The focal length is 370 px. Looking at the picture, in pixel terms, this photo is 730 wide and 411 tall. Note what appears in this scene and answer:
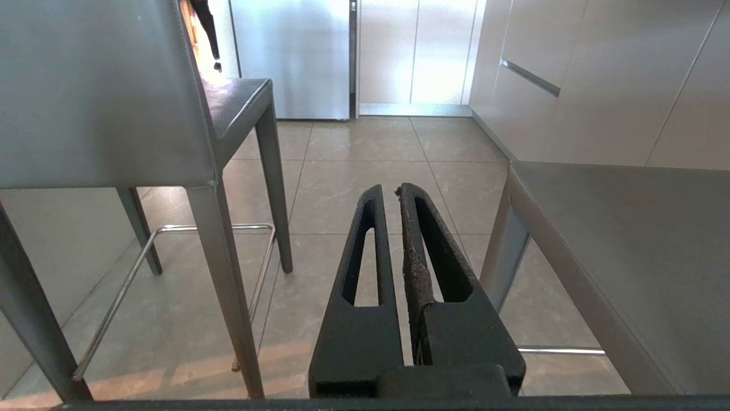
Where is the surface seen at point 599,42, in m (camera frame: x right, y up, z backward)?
(0.676, 0.481, -1.060)

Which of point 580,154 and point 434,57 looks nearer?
point 580,154

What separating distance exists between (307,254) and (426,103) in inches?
57.28

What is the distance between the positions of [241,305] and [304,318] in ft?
1.24

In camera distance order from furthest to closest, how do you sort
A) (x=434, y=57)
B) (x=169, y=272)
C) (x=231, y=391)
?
(x=434, y=57) → (x=169, y=272) → (x=231, y=391)

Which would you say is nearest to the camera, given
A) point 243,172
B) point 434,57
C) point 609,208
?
point 609,208

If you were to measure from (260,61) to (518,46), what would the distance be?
1.34 m

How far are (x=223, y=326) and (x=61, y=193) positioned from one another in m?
0.52

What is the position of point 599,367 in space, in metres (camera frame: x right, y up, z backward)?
(0.542, -0.375, -0.850)

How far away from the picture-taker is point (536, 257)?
1.19 m

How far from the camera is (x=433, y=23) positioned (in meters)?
2.00

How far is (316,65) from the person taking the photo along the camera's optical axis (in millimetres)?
2058

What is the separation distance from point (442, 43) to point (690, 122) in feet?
4.93

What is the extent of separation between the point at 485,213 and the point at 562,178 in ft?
3.23

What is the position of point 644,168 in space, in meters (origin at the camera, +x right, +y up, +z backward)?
(0.364, 0.052, -0.479)

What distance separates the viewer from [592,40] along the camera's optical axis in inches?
42.85

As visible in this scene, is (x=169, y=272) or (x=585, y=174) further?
(x=169, y=272)

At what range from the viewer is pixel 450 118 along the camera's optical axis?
233.3 centimetres

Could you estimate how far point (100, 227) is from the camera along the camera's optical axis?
3.398ft

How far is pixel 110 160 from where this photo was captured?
445mm

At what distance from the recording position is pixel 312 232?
4.186 feet

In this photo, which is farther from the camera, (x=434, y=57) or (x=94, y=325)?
(x=434, y=57)

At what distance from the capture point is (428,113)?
231.7cm
